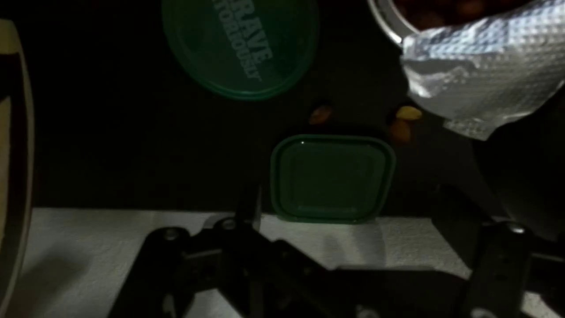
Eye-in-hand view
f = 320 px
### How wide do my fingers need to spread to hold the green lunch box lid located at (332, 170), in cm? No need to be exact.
Approx. 9 cm.

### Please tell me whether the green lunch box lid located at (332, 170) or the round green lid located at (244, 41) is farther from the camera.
The green lunch box lid.

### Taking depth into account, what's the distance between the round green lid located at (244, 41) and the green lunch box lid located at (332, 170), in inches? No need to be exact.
Approx. 4 in.

